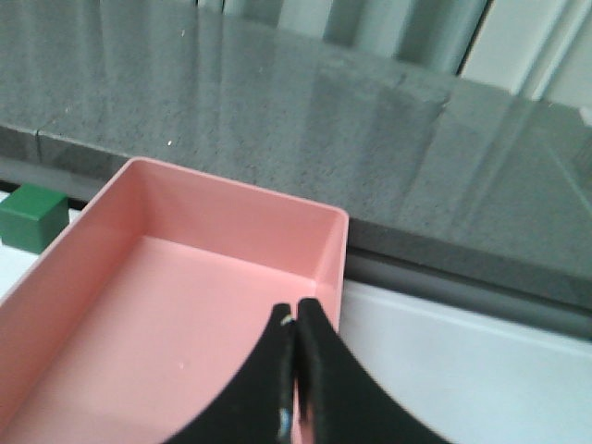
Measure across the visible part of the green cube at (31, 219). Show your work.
Real span ~ 6.8 cm
Edges: (24, 249), (40, 187)
Span in pixels = sqrt((40 - 24)**2 + (249 - 187)**2) = 64 px
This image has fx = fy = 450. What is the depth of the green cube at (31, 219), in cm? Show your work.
Depth = focal length * real span / span in pixels = 450 * 6.8 / 64 = 47.8 cm
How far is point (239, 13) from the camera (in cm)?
105.2
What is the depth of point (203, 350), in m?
0.428
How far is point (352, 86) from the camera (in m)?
0.855
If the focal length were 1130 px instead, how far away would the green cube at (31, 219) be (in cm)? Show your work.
Depth = focal length * real span / span in pixels = 1130 * 6.8 / 64 = 120.1 cm
